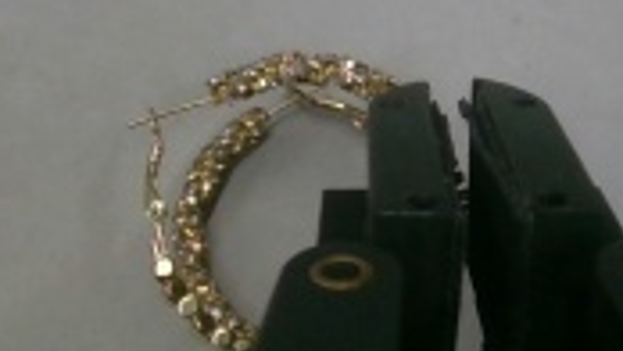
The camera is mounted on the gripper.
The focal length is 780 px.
<question>Which one is closer to the lens, the spot at 417,252 or the gold earring at 227,188, in this image?</question>
<answer>The spot at 417,252 is nearer the lens.</answer>
<question>What depth would a depth sensor at the camera report for the spot at 284,112 (centimeters)? Round it.</question>
<answer>Somewhere near 13 cm.</answer>
<question>Is the spot at 105,342 less than 20 cm out from the lens? True or false?</question>
<answer>true</answer>
<question>How far into the scene is the spot at 581,41, counting from the camera (centimeters)? Round it.</question>
<answer>About 13 cm from the camera.</answer>
<question>Which one is farther, camera-wise: the spot at 503,252 or the spot at 180,184?</question>
<answer>The spot at 180,184 lies farther out.</answer>
<question>Estimate the camera's range to the spot at 191,316. (in centimeters) Round it.</question>
<answer>Looks like 12 cm.</answer>
<question>The spot at 284,112 from the spot at 191,316, distance (centimeters)? Round it.</question>
<answer>Approximately 4 cm.</answer>
